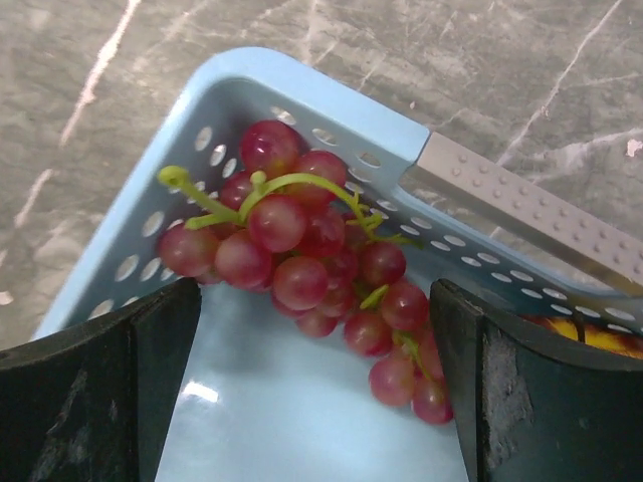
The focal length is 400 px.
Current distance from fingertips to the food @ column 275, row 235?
4 cm
